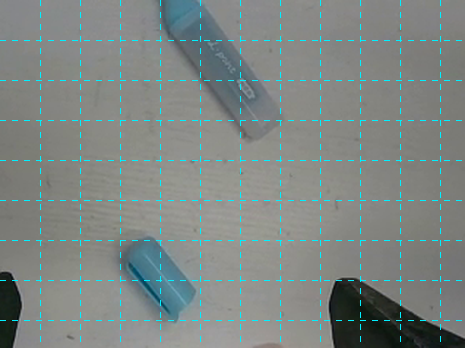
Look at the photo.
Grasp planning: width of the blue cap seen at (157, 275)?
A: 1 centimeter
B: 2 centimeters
B

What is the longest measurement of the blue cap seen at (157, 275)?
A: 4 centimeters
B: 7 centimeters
A

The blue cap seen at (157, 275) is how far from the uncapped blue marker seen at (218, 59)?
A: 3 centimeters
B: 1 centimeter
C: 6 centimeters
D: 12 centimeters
D

